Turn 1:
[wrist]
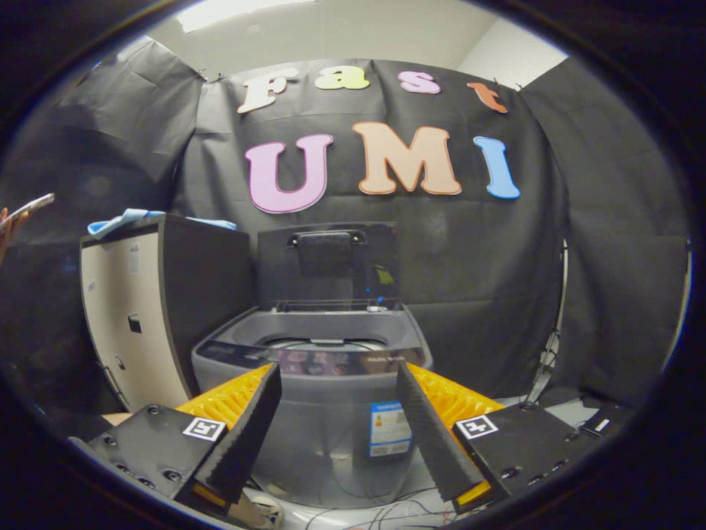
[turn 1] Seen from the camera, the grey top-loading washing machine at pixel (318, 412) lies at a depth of 10 inches.
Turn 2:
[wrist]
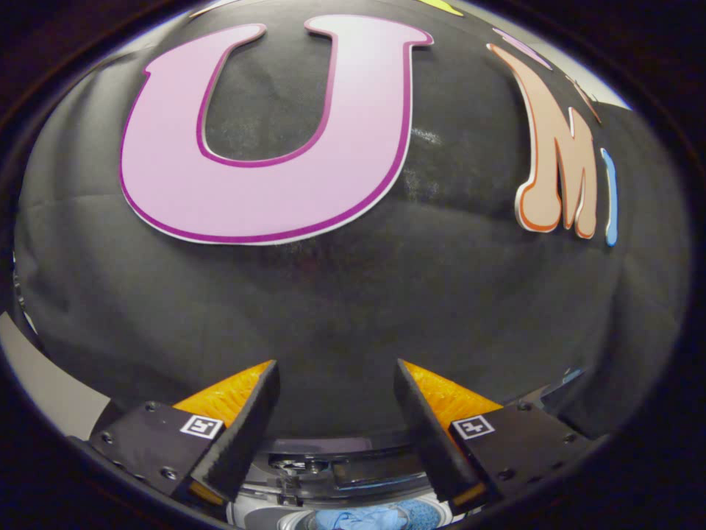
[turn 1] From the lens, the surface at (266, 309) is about 22 inches away.
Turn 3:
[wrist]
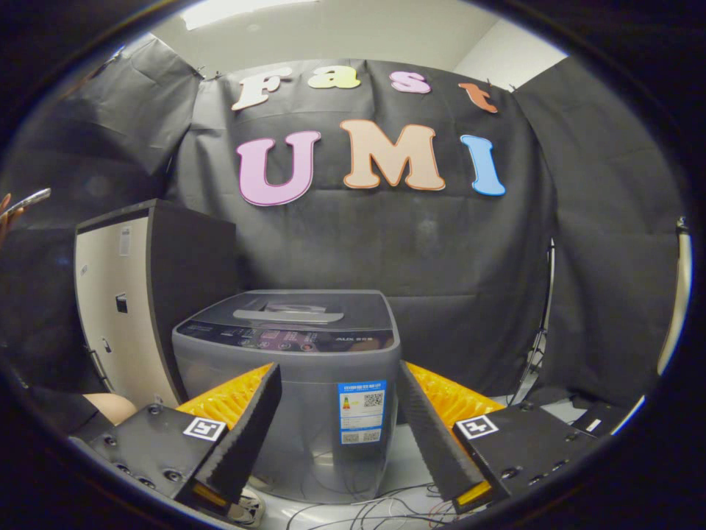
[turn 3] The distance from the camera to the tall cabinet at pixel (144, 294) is 11 inches.
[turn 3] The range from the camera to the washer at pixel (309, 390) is 11 inches.
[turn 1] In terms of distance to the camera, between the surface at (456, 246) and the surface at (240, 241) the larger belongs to the surface at (456, 246).
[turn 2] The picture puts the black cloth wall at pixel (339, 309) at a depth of 8 inches.
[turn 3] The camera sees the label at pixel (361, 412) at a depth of 11 inches.
